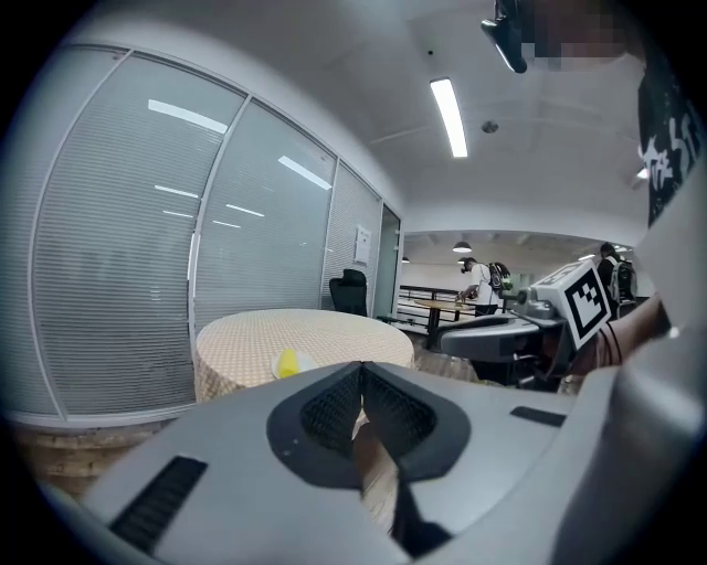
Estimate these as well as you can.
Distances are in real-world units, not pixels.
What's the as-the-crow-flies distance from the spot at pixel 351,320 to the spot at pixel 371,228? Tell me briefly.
Estimated: 1.65m.

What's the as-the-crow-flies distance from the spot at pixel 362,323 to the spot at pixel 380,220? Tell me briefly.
Estimated: 1.99m.

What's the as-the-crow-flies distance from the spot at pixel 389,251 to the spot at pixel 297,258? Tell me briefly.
Estimated: 2.08m.

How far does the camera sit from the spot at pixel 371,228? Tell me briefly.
Roughly 2.33m.

